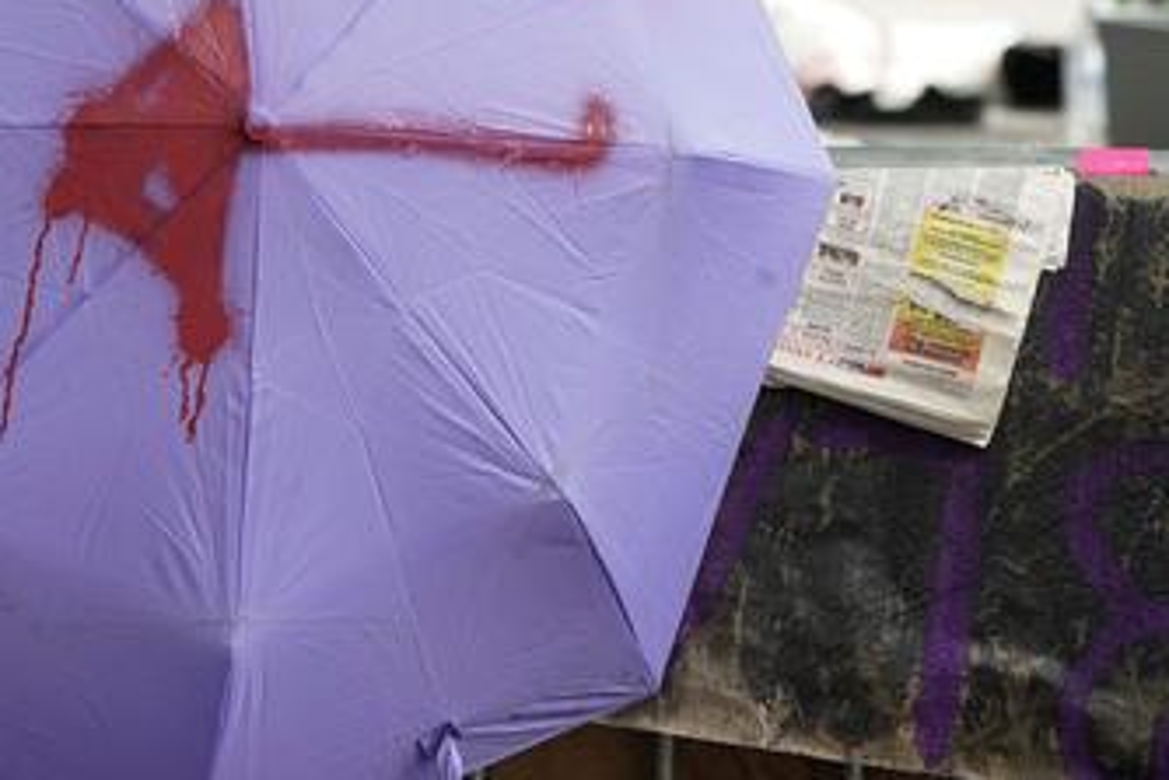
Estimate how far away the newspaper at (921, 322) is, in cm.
489.1
